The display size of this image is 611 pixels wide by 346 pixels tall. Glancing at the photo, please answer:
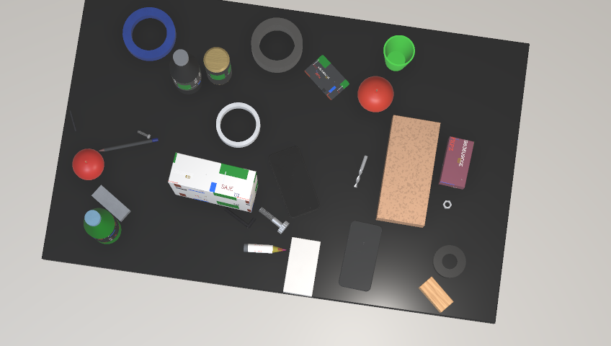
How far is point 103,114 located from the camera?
309.7 centimetres

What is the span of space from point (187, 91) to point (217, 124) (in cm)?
9.3

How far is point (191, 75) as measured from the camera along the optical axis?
295.9 cm

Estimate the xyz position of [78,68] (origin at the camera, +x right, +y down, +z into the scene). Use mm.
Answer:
(-483, -221, 3110)

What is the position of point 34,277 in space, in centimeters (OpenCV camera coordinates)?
(-68.5, 26.3, 369.7)

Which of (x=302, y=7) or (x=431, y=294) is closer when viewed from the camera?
(x=431, y=294)

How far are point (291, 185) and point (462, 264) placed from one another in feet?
1.289

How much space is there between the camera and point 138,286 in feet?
12.128

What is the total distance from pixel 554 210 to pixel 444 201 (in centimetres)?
74.9

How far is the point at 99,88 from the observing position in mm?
3105

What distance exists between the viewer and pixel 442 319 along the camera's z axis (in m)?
3.694

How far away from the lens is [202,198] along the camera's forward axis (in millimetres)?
3029

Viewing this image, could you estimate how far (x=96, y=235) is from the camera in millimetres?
2912

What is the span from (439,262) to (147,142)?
0.662 m

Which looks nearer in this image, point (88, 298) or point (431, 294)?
point (431, 294)

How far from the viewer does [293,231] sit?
3067 mm

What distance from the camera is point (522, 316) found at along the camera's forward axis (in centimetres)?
369.7

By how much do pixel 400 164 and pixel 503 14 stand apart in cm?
91.7

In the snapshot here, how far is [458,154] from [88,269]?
1116 mm

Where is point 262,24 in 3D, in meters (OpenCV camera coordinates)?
(-0.090, -0.313, 3.079)

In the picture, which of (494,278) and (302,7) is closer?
(494,278)
